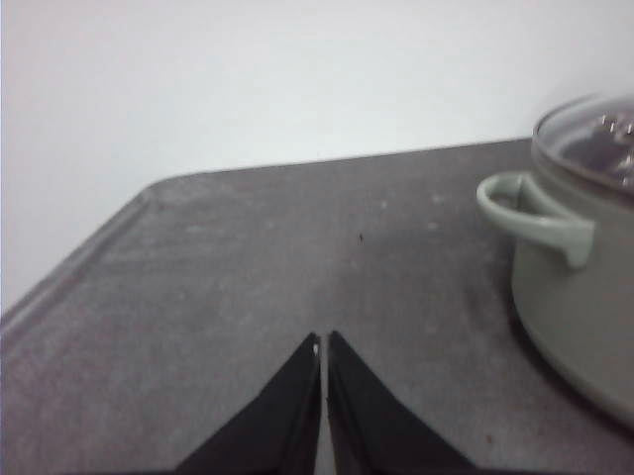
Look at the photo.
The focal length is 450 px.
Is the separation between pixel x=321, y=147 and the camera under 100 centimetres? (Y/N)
Y.
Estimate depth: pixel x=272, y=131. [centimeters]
73.6 centimetres.
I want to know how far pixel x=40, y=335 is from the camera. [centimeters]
40.3 centimetres.
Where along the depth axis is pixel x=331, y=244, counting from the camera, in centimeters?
49.1 centimetres.
